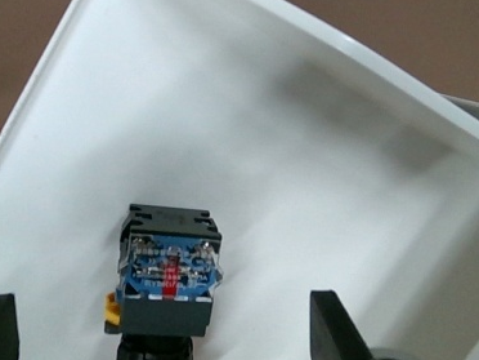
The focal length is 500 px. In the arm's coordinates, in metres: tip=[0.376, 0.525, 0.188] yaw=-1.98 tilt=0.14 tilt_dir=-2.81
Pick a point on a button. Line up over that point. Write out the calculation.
Button: pixel (162, 311)
Spot straight below the gripper: (162, 285)
Gap right in the picture ≈ 0.000 m
Gap up in the picture ≈ -0.009 m
Picture right, in the arm's axes = (cos(yaw), sin(yaw)) = (cos(-1.98), sin(-1.98)) = (-0.398, -0.917)
Picture up, in the arm's axes = (-sin(yaw), cos(yaw)) = (0.917, -0.398)
Move = gap right · picture right + gap up · picture up = 0.000 · (-0.398, -0.917) + (-0.009) · (0.917, -0.398) = (-0.008, 0.004) m
Goal = tip + move = (0.376, 0.525) + (-0.008, 0.004) = (0.368, 0.529) m
Distance to move = √((-0.008)² + 0.004²) = 0.009 m
Lined up before the move (within 0.02 m)? 0.009 < 0.02, so yes
